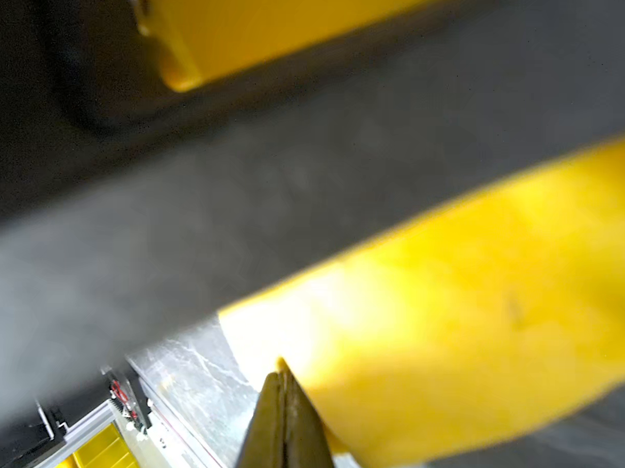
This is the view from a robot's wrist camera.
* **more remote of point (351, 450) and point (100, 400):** point (100, 400)
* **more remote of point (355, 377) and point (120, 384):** point (120, 384)
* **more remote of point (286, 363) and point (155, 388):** point (155, 388)
